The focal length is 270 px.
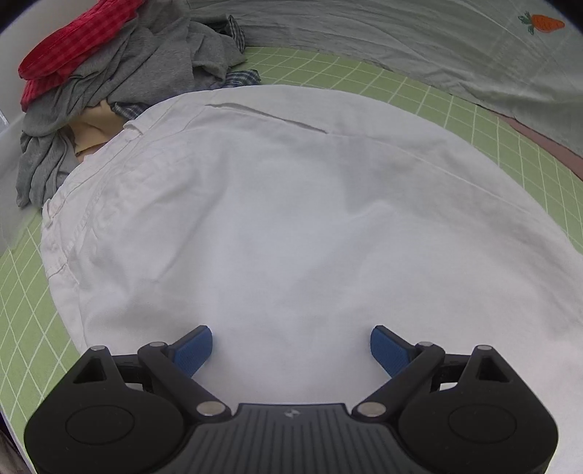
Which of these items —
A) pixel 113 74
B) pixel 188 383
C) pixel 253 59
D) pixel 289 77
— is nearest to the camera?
pixel 188 383

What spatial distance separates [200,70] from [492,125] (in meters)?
0.40

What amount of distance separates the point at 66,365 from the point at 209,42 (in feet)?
1.42

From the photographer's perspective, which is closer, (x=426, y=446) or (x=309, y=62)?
(x=426, y=446)

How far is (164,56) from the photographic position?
9.33 inches

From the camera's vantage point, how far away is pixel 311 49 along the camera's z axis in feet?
1.19

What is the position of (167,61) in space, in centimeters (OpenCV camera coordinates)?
(-14.9, -24.7, 23.9)

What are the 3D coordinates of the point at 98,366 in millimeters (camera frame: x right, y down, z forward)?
(-68, 36, 74)

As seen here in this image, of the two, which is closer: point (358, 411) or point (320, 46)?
point (358, 411)

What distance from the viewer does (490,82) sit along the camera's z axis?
243 millimetres

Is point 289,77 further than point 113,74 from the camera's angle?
Yes

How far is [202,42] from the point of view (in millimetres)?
282

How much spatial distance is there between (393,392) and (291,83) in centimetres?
36.9

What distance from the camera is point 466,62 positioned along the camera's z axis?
0.25m

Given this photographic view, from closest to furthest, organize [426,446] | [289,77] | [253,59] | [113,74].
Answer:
1. [426,446]
2. [113,74]
3. [289,77]
4. [253,59]

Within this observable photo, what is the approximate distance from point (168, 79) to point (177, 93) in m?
0.02

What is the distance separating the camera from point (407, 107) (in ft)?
0.89

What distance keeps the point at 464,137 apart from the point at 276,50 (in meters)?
0.35

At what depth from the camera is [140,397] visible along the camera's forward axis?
5.9cm

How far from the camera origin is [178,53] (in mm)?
243

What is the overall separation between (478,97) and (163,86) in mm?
425

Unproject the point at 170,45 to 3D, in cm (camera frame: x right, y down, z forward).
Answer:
(-15.2, -27.9, 23.8)

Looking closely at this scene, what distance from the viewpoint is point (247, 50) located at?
392 millimetres
